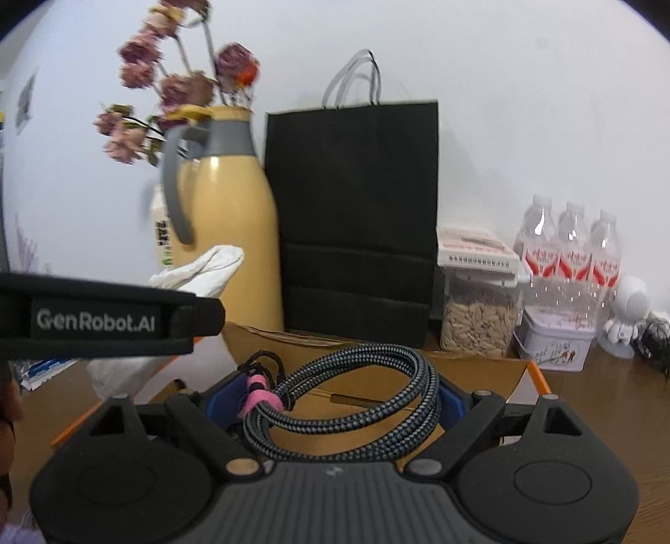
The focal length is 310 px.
At what distance from the camera does pixel 321,55 appear? Use centimetres.

roughly 41.8 centimetres

At what distance from the camera does the open cardboard box at pixel 481,372 appear? Use centimetres.

roughly 26.0 centimetres

At what distance from the camera does pixel 205,98 appear? Use centimetres.

roughly 33.4 centimetres

At what distance from the camera does pixel 122,273 appear? Use centimetres.

roughly 76.8 centimetres

At what distance from the camera does pixel 354,231 appear? Use centimetres.

roughly 40.6 centimetres

At what distance from the camera does pixel 381,245 appear? Use centimetres.

roughly 39.6 centimetres

What distance separates pixel 241,288 from the camera? Use centimetres.

roughly 33.8 centimetres

